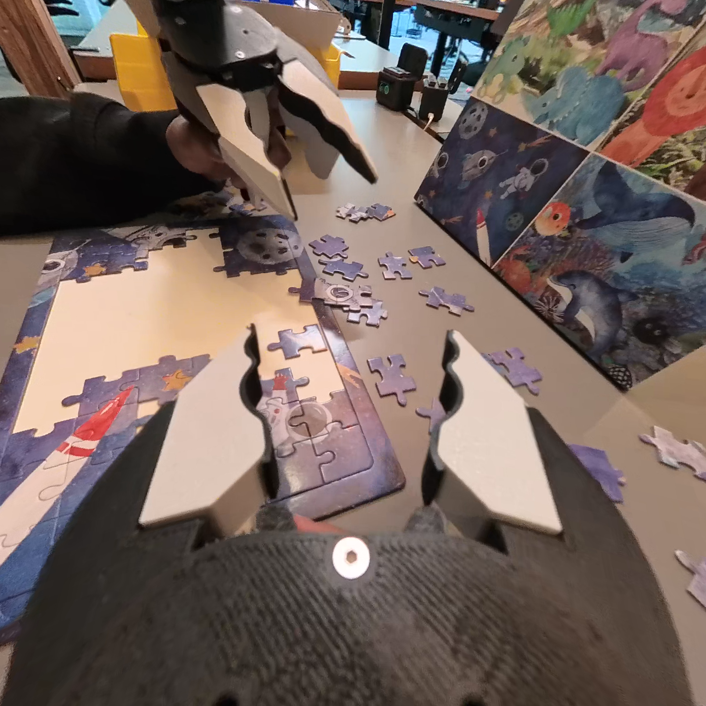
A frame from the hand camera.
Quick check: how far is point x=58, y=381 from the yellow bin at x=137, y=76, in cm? about 42.1 centimetres
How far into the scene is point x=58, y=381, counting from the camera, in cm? about 18.6 centimetres
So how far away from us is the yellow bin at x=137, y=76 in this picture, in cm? about 37.4 centimetres
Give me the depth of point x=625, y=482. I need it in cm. about 17.9 centimetres
